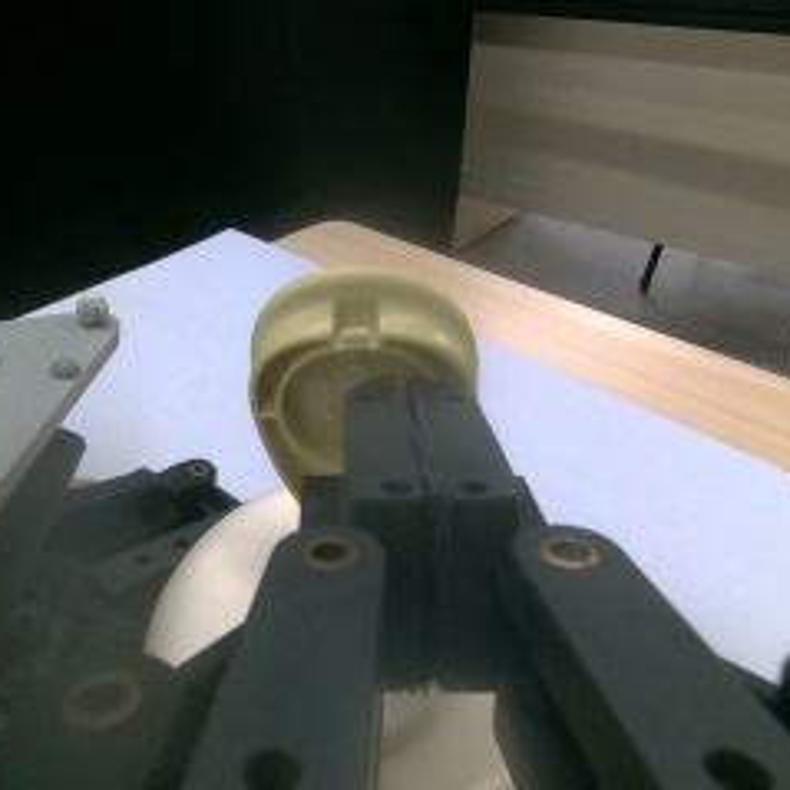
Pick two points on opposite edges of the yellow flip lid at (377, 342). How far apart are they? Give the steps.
Physical size ≈ 3.5 cm
Endpoints: (256, 412), (451, 301)
Size in pixels = √((451 − 256)² + (412 − 301)²) = 224 px
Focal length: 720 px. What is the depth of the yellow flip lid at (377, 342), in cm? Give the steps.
Depth = focal length × physical size ÷ size in pixels = 720 × 3.5 ÷ 224 = 11.2 cm
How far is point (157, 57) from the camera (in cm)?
79.6
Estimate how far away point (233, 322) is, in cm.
42.9
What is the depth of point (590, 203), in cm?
145.1
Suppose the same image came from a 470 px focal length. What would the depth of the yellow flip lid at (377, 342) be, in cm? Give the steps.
Depth = focal length × physical size ÷ size in pixels = 470 × 3.5 ÷ 224 = 7.3 cm
